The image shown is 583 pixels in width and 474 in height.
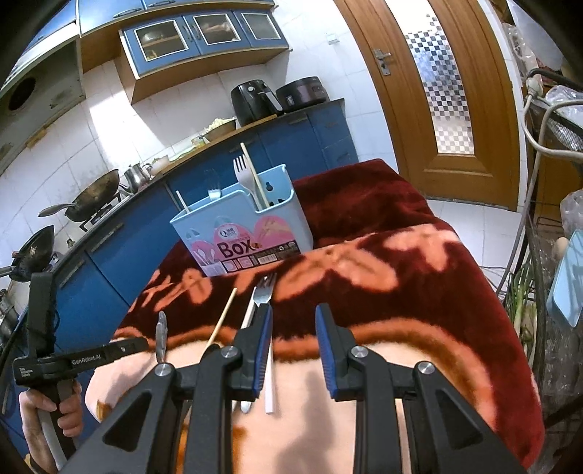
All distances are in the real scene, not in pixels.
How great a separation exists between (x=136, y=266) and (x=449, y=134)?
66.62 inches

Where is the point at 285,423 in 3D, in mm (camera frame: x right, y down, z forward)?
(-5, 126, 130)

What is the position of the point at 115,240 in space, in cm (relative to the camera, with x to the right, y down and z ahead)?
(-60.0, -4.3, 58.5)

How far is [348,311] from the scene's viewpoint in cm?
19.4

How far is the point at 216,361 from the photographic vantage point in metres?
0.071

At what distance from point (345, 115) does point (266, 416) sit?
164.0 centimetres

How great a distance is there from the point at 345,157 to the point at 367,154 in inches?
7.56

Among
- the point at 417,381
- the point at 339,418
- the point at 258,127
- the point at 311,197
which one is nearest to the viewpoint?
the point at 417,381

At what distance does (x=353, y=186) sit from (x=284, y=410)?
38.3 centimetres

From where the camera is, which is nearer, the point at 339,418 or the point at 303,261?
the point at 339,418

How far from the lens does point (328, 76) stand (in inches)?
45.61

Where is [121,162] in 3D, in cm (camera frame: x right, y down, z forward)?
(-93.1, -49.4, 87.8)

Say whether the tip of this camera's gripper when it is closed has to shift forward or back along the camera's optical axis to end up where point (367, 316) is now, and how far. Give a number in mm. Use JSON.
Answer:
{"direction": "forward", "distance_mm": 52}

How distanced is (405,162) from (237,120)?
1129 mm

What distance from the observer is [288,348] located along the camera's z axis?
185 millimetres

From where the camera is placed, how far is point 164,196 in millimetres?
687

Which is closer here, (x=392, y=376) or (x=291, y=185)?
(x=392, y=376)

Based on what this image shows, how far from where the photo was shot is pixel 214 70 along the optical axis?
1040 mm

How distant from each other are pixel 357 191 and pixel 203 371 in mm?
376

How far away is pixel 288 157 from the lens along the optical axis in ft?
3.430

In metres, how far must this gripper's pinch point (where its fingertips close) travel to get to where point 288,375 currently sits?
0.073

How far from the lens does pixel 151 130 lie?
0.952 metres

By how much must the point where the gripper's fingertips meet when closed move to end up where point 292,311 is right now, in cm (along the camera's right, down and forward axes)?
(-0.1, 2.3, 9.2)

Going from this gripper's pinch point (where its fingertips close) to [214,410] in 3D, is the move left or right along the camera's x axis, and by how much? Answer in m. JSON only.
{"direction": "left", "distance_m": 0.023}

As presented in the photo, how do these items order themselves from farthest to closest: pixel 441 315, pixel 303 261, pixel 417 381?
pixel 303 261 > pixel 441 315 > pixel 417 381

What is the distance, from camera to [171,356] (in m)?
0.228
